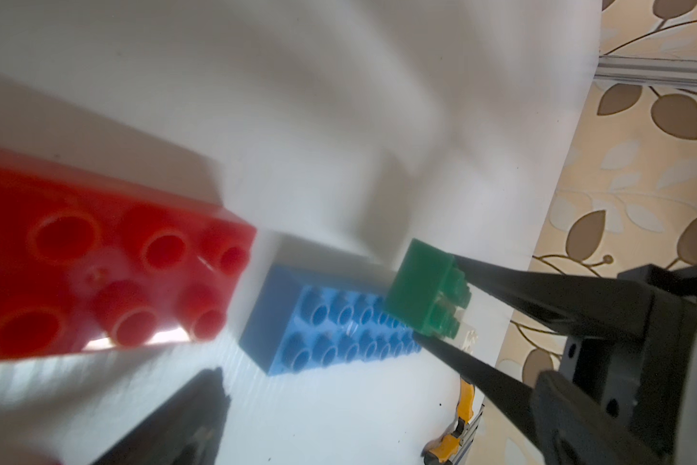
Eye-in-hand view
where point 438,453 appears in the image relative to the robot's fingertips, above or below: below
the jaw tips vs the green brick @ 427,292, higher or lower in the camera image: lower
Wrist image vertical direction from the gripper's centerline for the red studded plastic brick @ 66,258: up
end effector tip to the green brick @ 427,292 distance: 1.9 inches
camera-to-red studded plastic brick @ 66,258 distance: 2.2 inches
